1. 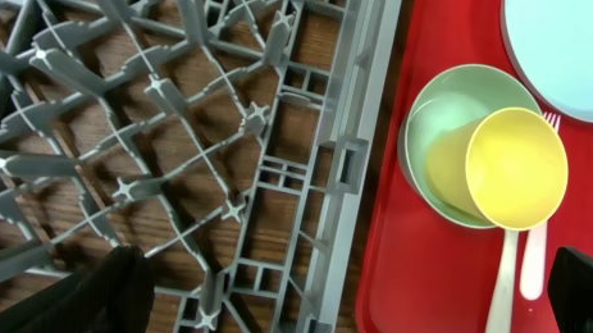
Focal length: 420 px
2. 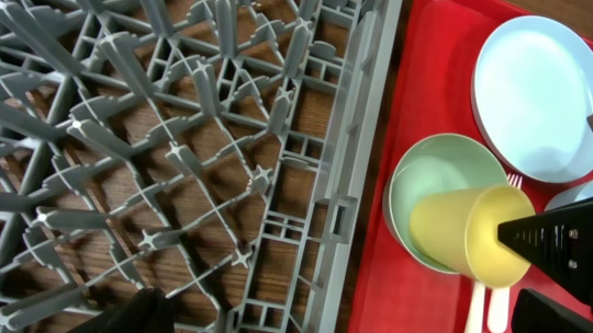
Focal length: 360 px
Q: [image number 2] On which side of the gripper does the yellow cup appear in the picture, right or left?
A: right
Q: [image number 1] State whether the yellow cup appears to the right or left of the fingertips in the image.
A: right
